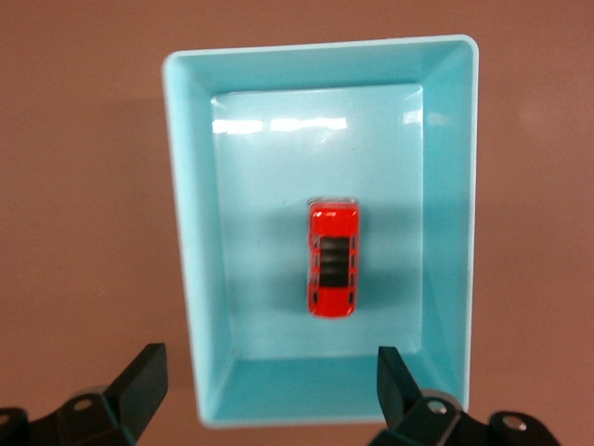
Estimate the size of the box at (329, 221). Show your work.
Physical size ≈ 31.7 cm
Edges: (319, 45), (341, 421)
Size in the image = √((341 − 319)² + (421 − 45)²) = 377 px
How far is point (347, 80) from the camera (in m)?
0.354
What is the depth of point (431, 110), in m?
0.356
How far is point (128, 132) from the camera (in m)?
0.385
